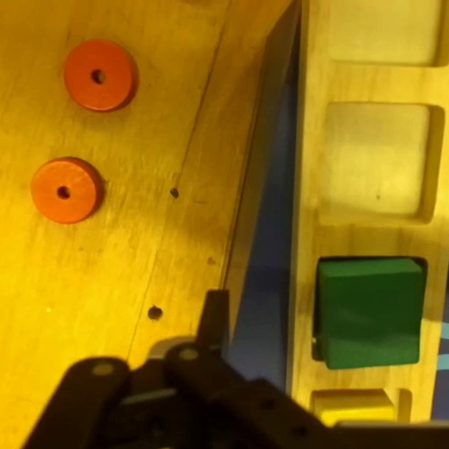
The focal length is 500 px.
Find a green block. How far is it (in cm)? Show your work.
Location: (369, 288)
Edge pixels: (369, 259), (369, 366)
Size in pixels = 366 - 259 = 107 px
Physical size: about 3.7 cm
Depth = focal length * physical size / size in pixels = 500 * 3.7 / 107 = 17.3 cm
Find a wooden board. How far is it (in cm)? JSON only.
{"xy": [387, 49], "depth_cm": 15.7}
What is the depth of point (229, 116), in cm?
28.6
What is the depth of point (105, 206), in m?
0.293
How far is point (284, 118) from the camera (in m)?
0.169
